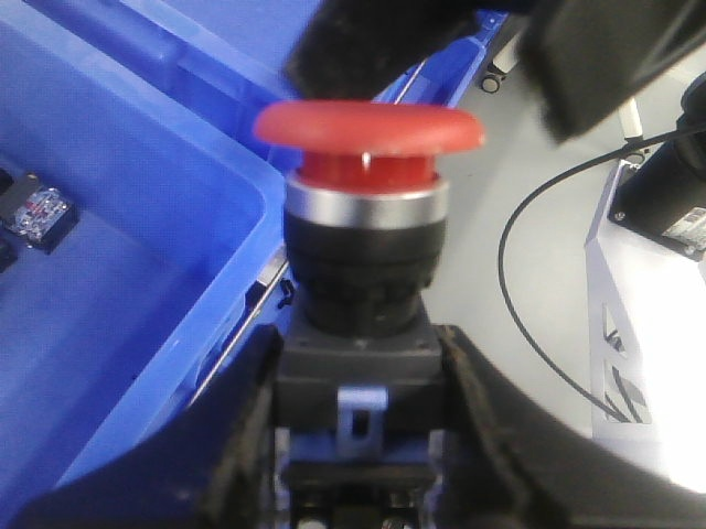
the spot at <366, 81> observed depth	15.6cm
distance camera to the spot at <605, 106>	9.2cm
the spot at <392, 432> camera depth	10.5cm
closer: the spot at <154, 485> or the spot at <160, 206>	the spot at <154, 485>
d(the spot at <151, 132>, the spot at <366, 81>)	16.2cm
